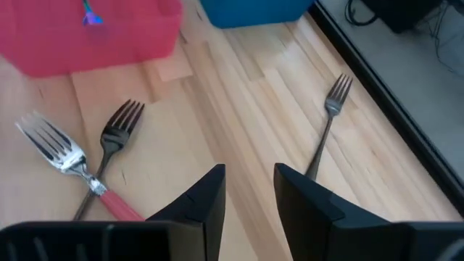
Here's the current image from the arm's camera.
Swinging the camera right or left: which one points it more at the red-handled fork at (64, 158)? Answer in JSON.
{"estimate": "left"}

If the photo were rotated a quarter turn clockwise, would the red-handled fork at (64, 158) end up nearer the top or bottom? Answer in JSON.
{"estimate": "top"}

